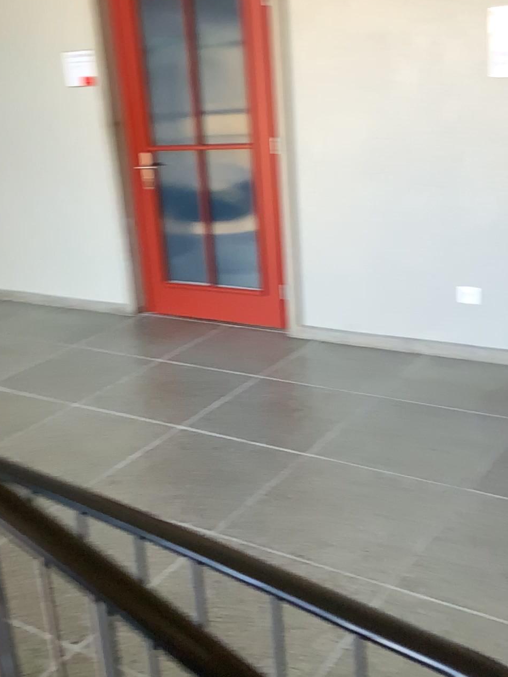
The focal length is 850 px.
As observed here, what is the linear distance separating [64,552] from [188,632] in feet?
0.57

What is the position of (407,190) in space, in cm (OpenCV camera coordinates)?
(80, -77, 442)

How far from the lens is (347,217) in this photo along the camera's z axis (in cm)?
465

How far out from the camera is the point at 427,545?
2.84m

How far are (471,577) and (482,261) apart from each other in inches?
81.3

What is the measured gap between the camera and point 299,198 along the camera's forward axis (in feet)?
15.7

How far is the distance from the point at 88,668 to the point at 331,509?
3.68 feet

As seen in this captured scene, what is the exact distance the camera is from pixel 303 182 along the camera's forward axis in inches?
186

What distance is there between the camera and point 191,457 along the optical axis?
3592mm

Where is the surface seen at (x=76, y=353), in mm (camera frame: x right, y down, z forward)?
(-1047, 89, 4949)

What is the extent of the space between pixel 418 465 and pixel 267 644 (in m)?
1.21

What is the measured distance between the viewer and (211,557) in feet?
6.76

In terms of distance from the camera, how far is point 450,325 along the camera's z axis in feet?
14.8

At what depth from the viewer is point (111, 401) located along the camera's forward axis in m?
4.22

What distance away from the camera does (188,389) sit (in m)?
4.30

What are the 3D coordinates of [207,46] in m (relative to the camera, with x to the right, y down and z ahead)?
(-0.27, -1.71, 4.96)
